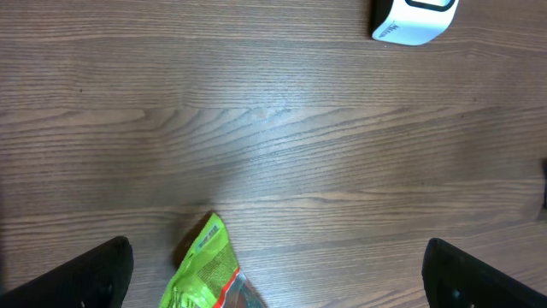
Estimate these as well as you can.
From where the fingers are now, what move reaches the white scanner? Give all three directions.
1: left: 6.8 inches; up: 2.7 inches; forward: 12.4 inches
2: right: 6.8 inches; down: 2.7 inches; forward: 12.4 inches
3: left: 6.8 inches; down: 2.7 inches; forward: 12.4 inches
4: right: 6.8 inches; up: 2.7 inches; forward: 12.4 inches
4
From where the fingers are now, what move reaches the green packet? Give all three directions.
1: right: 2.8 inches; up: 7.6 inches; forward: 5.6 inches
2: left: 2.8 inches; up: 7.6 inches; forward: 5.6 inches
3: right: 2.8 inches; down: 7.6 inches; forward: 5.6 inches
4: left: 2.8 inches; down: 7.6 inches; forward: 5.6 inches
4
